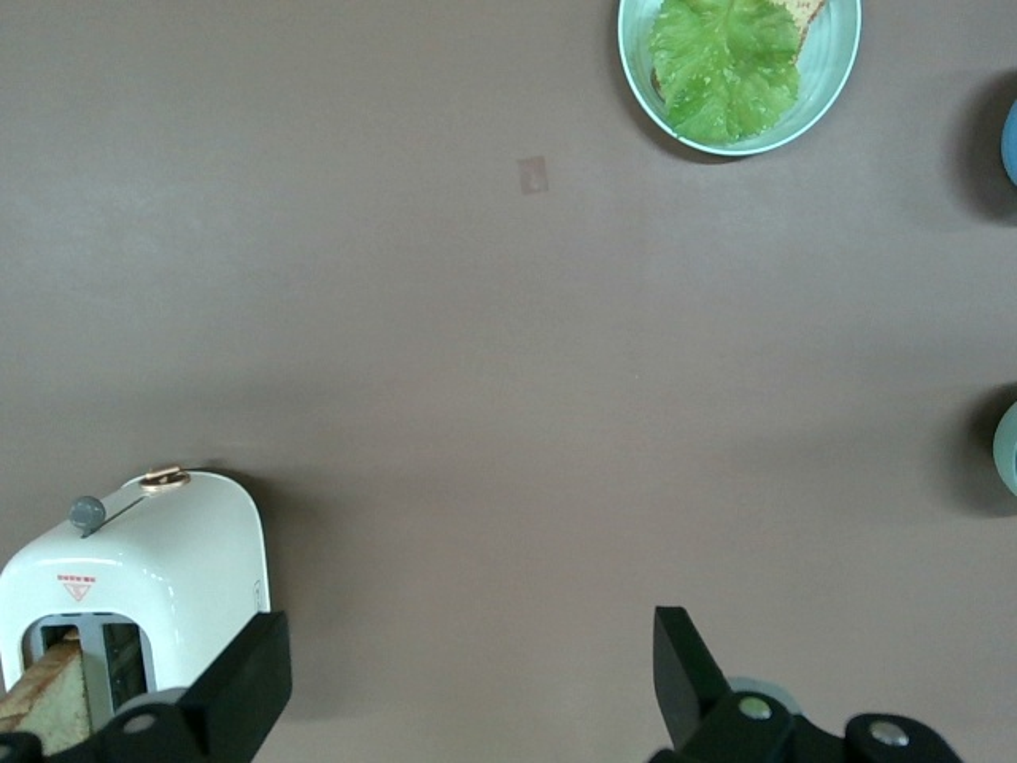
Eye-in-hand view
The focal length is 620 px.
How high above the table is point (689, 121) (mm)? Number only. 29
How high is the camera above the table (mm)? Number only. 557
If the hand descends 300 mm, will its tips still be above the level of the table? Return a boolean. True
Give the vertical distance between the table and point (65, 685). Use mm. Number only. 181
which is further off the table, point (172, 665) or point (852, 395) point (172, 665)
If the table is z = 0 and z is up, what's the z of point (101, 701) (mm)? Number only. 164
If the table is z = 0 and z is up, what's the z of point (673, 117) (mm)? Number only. 27
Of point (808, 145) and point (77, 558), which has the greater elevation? point (77, 558)
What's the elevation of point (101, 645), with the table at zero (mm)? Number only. 163
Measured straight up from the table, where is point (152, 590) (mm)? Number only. 162
